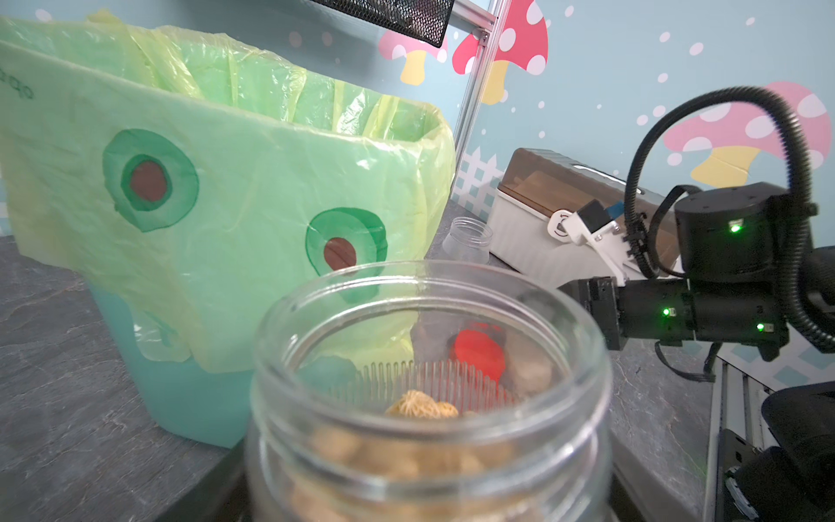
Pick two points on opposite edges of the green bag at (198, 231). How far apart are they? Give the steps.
Physical span ≈ 24.3 cm
Edges: (172, 360), (238, 41)
Span in the image = √((238 - 172)² + (360 - 41)²) = 326 px
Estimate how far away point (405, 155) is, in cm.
12.5
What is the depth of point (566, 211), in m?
0.515
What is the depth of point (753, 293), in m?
0.232
